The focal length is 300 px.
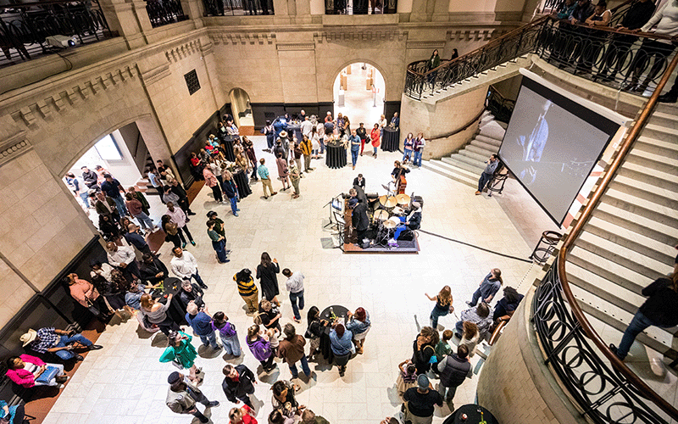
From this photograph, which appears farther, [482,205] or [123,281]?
[482,205]

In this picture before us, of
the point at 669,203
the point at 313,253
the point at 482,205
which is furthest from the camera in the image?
the point at 482,205

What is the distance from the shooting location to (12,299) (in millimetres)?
5543

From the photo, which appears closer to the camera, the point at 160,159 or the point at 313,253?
the point at 313,253

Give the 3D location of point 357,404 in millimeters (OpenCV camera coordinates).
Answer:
(323, 3418, 5328)

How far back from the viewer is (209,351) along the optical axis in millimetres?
6238

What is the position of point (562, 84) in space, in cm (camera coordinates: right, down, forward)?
(566, -323, 762)

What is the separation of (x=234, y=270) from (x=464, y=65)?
418 inches

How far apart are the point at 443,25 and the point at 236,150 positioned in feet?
32.8

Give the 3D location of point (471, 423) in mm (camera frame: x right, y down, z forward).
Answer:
(1786, 2847, 4047)

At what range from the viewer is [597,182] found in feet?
18.0

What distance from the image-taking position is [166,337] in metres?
6.52

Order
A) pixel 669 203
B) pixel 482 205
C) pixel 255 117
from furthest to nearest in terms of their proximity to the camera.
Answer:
pixel 255 117, pixel 482 205, pixel 669 203

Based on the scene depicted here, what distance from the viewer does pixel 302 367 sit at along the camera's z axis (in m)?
5.68

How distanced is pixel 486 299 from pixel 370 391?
9.45 feet

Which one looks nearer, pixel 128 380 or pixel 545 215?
pixel 128 380

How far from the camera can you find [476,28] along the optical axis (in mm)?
12742

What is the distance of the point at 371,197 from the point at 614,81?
607 cm

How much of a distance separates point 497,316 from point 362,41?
12412 mm

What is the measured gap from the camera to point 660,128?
532 cm

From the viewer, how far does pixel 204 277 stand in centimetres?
784

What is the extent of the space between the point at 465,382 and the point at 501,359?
1437 mm

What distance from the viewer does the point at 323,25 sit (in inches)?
508
